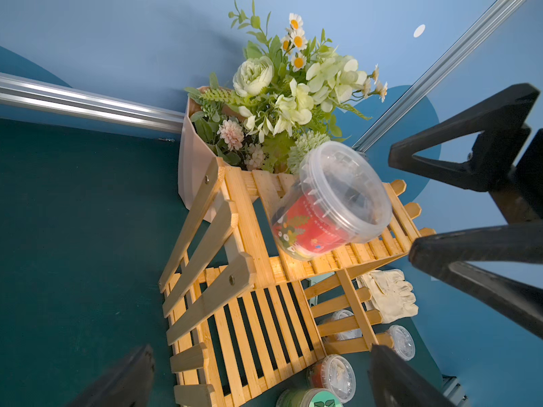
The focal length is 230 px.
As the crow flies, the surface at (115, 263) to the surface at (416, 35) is 749 mm.
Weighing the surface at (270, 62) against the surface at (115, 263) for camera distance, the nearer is the surface at (270, 62).
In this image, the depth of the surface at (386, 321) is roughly 588 mm.
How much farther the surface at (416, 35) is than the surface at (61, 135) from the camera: 163 mm.
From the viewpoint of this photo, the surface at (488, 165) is 158 mm away.
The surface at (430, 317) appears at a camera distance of 668 mm.
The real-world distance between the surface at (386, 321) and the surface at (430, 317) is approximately 186 mm.
